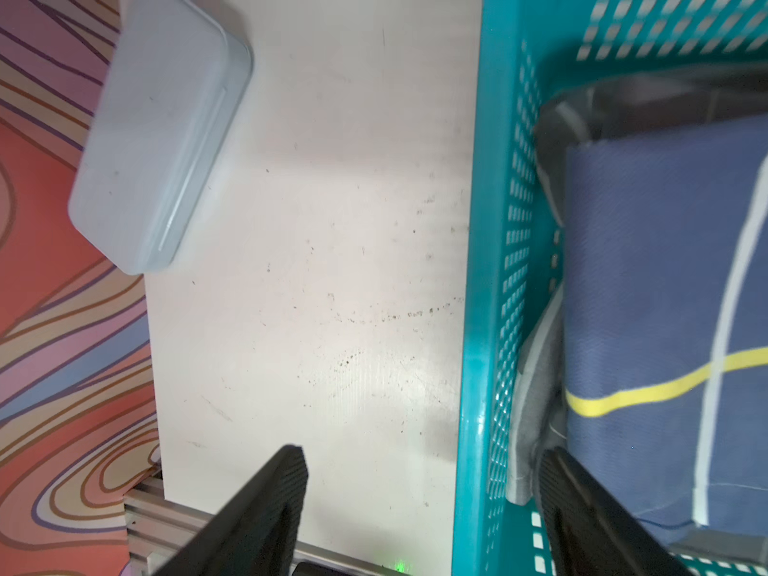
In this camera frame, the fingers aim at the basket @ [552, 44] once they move up.
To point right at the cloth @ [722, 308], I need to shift 12.9 centimetres right and 1.7 centimetres up.
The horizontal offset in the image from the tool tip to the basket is 7.1 centimetres right.
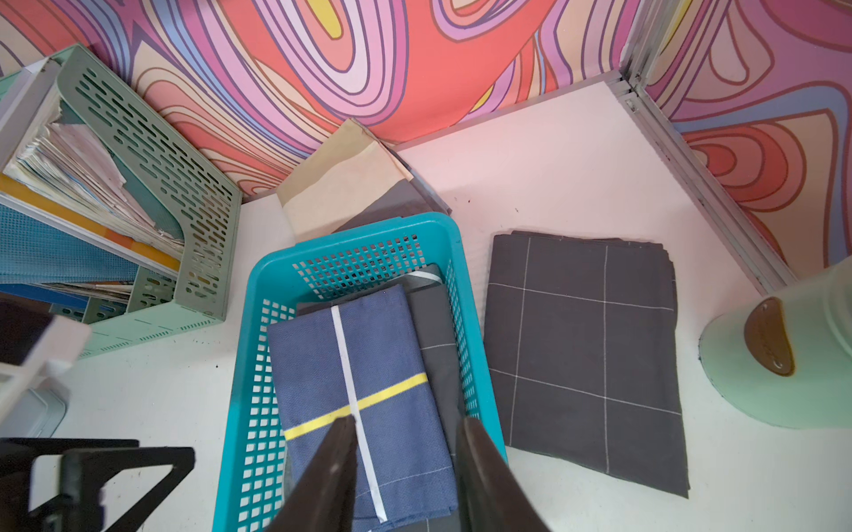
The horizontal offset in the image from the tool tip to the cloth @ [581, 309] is 20.3 centimetres right.
